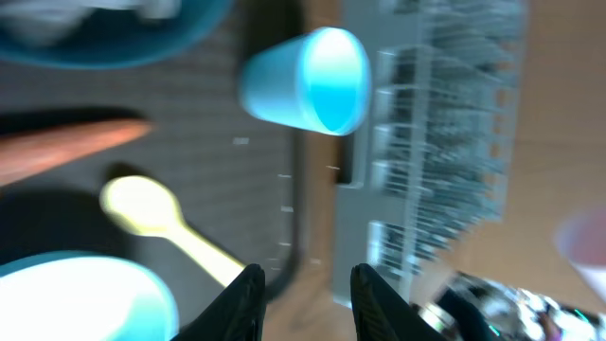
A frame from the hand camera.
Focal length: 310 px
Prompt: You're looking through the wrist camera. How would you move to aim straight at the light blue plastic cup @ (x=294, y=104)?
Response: left: 0.008 meters / up: 0.019 meters

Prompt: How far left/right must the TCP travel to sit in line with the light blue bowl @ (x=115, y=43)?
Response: left: 0.105 meters

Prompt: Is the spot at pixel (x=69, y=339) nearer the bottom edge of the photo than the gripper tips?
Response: yes

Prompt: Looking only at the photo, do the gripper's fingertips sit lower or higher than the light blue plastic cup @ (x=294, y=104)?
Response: lower

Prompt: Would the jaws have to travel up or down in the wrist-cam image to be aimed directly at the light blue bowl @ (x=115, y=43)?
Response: up

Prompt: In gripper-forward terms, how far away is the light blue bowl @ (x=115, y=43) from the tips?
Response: 0.112 meters

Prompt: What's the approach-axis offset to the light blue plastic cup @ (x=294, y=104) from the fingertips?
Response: 0.142 meters

